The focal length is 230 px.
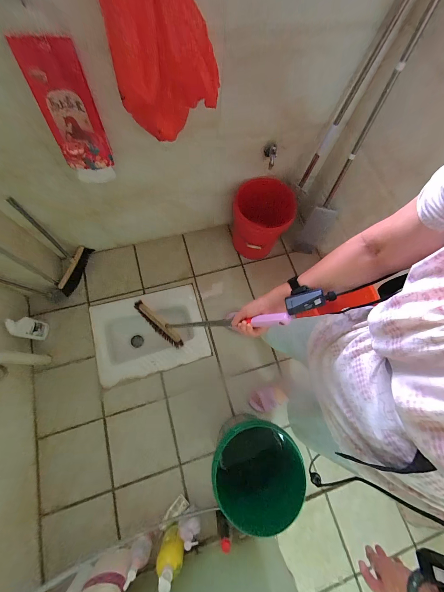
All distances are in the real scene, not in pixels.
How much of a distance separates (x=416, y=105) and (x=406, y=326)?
3.191 ft

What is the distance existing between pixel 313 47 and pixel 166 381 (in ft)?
4.740

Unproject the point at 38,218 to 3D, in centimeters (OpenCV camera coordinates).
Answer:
(-84.9, -35.9, 105.8)

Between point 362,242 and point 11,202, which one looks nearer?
point 362,242

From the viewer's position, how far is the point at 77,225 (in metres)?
1.181

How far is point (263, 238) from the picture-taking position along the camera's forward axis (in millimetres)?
1181

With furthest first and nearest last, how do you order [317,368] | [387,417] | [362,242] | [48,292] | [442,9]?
[48,292]
[442,9]
[317,368]
[362,242]
[387,417]

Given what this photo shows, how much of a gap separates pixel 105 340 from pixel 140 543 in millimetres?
915

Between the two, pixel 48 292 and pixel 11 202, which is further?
pixel 48 292

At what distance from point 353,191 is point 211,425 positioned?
135.0cm

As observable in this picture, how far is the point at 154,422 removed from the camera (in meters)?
1.149

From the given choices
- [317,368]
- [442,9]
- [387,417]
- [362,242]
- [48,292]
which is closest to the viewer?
[387,417]

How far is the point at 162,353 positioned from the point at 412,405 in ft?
3.683

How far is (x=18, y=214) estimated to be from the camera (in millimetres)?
1000

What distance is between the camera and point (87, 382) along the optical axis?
3.977 ft

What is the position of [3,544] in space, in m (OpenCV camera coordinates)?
(-0.796, 0.902, 0.832)

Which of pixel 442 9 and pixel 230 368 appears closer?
pixel 442 9

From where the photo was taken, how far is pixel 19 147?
2.646 feet

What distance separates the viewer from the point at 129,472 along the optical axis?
106.1 centimetres

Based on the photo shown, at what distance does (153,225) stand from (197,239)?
0.922 ft

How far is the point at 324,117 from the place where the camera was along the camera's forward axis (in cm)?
109.3

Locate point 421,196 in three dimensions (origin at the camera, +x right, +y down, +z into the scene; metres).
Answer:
(0.238, -0.118, 0.273)

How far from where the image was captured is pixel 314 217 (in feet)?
4.066
